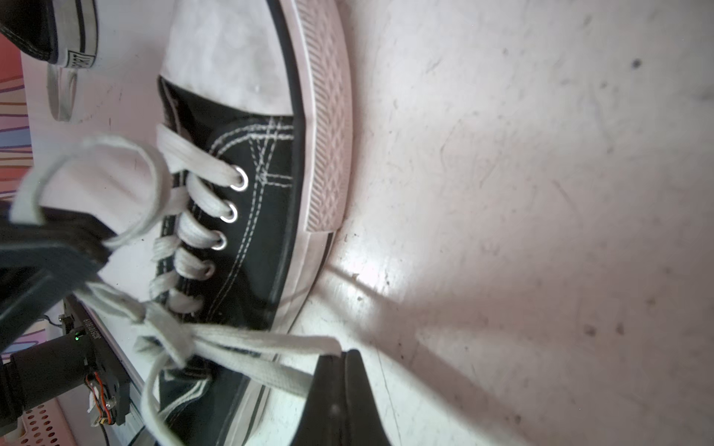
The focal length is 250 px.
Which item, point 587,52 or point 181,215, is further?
point 181,215

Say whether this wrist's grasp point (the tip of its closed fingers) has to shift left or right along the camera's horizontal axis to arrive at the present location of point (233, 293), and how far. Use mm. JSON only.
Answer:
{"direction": "left", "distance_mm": 50}

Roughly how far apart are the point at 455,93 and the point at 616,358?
0.08m

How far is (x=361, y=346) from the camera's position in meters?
0.11

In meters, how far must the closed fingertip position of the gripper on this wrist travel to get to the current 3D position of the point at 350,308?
0.02

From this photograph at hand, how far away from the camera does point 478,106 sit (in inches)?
3.00

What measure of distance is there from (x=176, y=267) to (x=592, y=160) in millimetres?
144

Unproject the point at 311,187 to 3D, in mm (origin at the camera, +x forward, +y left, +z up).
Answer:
(87, 12, 11)

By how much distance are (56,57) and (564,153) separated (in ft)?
1.14

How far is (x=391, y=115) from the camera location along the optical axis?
0.09 metres

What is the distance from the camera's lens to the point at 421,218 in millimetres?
90

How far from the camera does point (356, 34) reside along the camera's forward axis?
93 mm

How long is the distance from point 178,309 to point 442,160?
0.392 ft

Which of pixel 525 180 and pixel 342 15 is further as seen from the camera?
pixel 342 15

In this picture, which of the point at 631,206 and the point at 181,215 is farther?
the point at 181,215

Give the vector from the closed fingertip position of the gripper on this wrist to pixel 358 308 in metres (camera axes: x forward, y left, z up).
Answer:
(0.015, -0.005, 0.016)

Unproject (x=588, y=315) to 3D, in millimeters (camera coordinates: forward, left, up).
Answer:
(70, -68, -24)

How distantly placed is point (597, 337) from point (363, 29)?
0.12 m

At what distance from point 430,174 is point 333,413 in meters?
0.07

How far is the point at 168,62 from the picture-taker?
0.304ft

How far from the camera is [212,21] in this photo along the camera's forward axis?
80 millimetres

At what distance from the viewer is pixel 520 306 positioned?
7.8 centimetres

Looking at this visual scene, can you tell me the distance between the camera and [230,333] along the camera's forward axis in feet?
0.34

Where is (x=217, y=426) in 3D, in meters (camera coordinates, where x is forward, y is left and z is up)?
(0.131, 0.067, -0.099)

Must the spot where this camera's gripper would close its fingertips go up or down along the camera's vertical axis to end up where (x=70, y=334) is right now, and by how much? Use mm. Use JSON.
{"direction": "down", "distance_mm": 82}
